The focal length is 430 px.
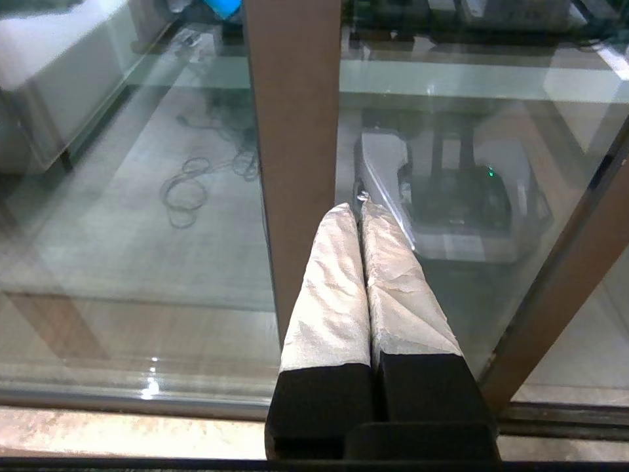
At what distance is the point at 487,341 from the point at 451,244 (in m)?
0.345

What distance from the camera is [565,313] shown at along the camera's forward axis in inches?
30.28

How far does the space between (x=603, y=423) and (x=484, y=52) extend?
1.030 meters

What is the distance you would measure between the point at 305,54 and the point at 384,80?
0.123 metres

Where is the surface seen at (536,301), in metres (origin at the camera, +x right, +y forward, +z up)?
(0.399, 0.759, -0.119)

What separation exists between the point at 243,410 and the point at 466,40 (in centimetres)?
102.4

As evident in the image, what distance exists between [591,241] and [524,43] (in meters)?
0.343

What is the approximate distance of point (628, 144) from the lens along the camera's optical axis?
52.1cm

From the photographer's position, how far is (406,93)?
0.492 meters

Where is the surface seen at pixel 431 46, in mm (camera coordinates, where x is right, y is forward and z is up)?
(124, 453, 200)

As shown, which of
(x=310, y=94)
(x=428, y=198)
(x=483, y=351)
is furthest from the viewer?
(x=483, y=351)

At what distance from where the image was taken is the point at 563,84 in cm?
48.3

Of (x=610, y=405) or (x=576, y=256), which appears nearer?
(x=576, y=256)

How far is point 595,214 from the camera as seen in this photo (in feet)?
1.960

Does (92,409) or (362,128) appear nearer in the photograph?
(362,128)

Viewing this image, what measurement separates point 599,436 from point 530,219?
0.734 m

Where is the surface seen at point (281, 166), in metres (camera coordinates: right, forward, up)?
(-0.037, 0.482, 0.078)

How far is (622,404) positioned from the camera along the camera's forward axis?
1089 millimetres

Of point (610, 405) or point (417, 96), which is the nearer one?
point (417, 96)

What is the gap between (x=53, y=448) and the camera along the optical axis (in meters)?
1.062

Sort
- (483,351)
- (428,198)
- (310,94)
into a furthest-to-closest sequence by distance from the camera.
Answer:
(483,351) → (428,198) → (310,94)

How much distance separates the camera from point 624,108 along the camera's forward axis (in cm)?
49.7

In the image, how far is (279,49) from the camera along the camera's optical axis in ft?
1.274
